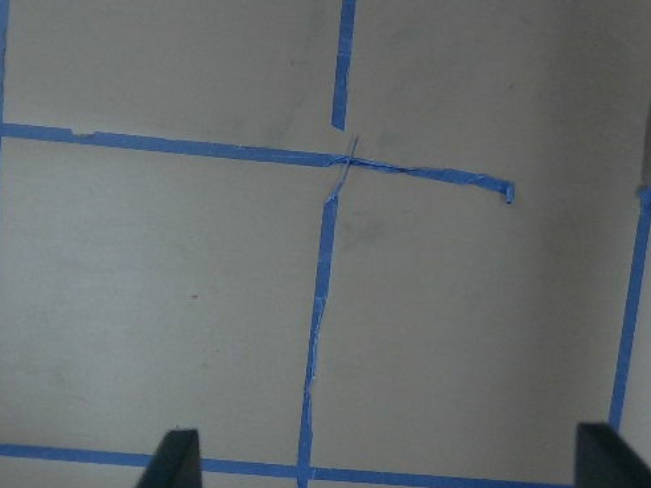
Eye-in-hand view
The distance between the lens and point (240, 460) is 18.8 in.
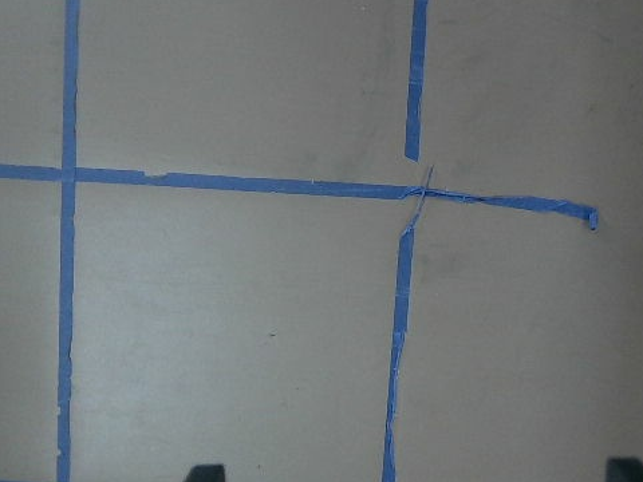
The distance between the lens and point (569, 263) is 17.1 in.
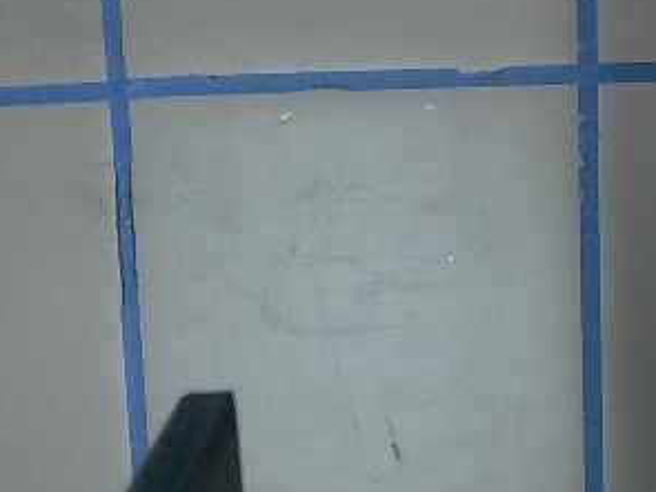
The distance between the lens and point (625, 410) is 20.5 in.
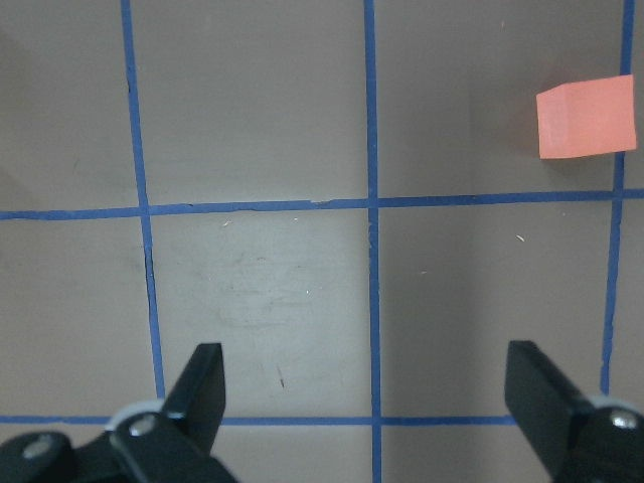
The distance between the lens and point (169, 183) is 19.1 in.
